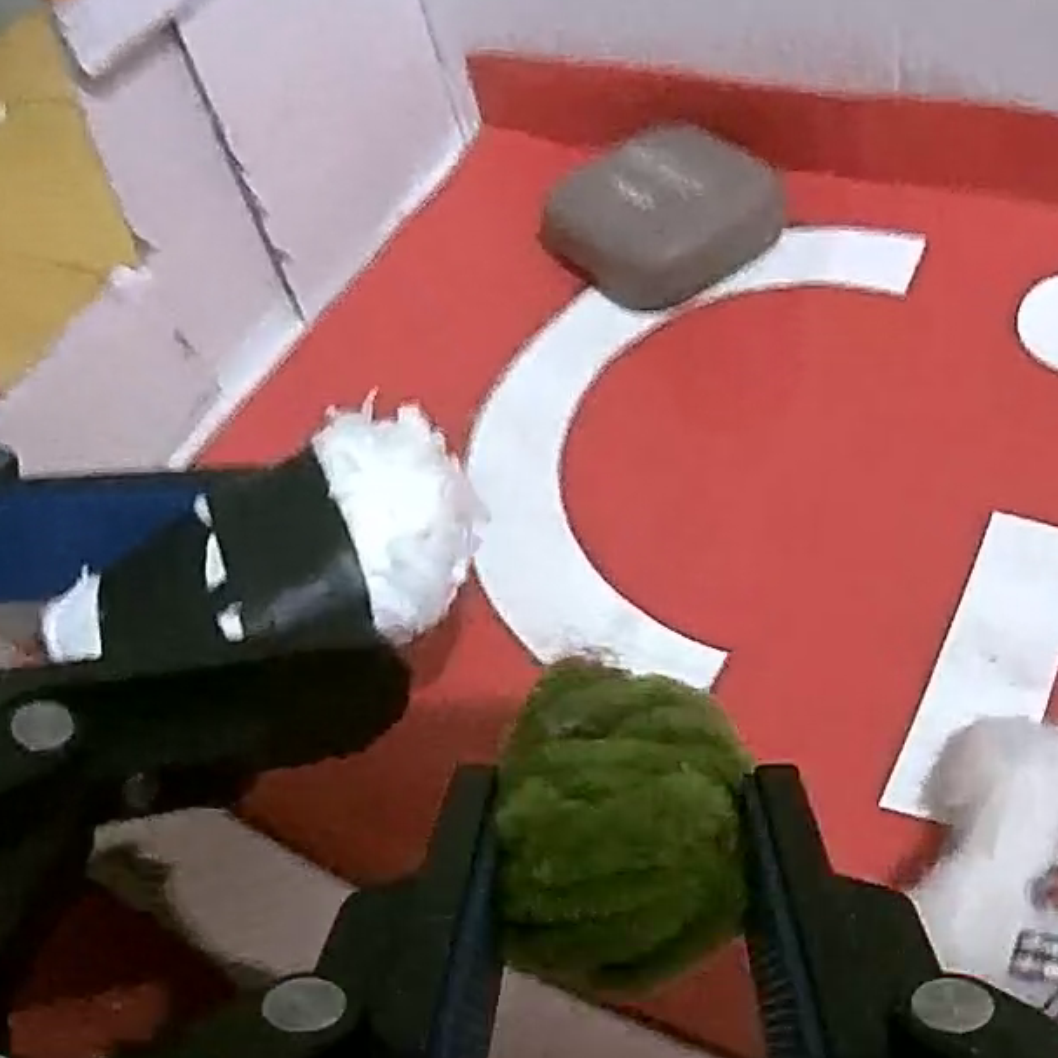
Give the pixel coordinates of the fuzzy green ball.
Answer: (x=623, y=849)
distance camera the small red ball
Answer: not in the image
